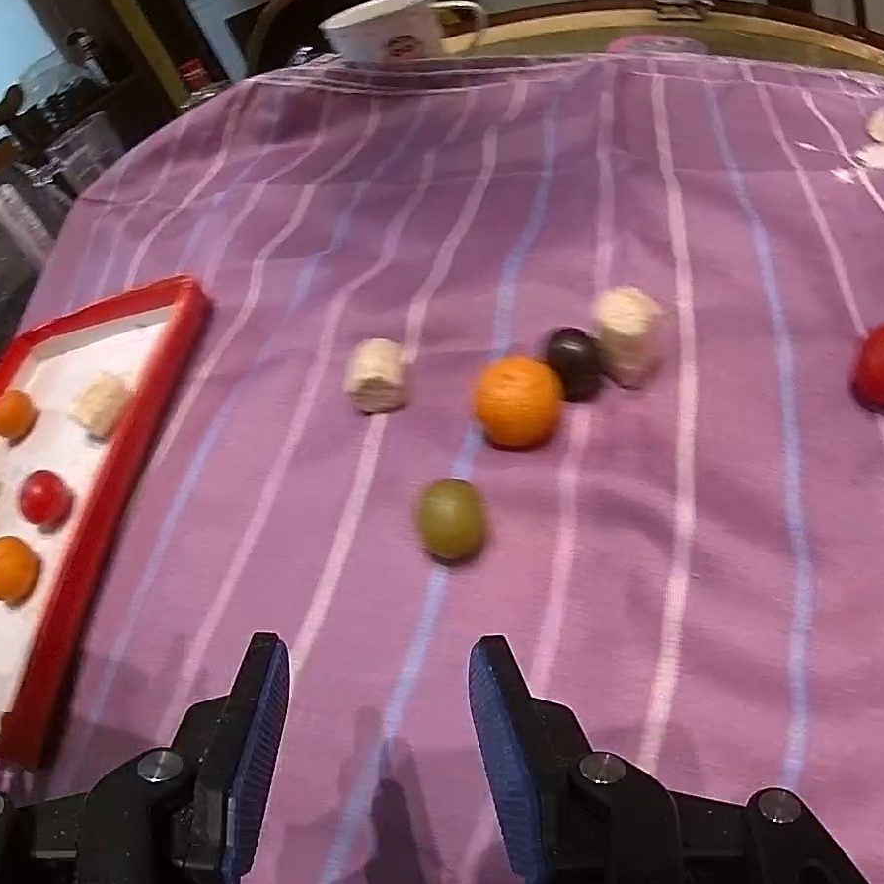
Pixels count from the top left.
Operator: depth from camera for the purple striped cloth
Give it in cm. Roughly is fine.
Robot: 15 cm
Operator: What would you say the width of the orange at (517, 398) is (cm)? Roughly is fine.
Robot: 3 cm
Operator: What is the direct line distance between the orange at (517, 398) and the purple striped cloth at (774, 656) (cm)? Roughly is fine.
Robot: 13 cm
